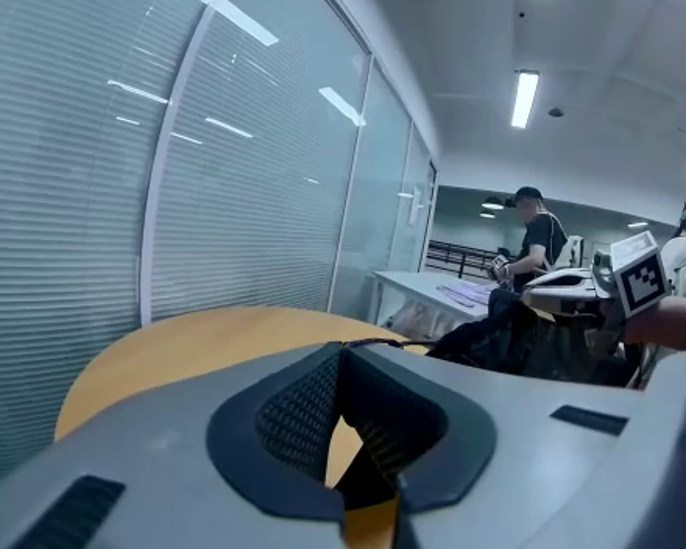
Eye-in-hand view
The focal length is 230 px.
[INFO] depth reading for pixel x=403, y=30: 1498 millimeters
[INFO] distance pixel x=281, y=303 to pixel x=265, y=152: 741 millimeters
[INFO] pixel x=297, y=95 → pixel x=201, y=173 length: 588 millimeters
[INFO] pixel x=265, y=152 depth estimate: 839 millimeters
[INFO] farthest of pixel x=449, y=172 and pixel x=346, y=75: pixel x=449, y=172
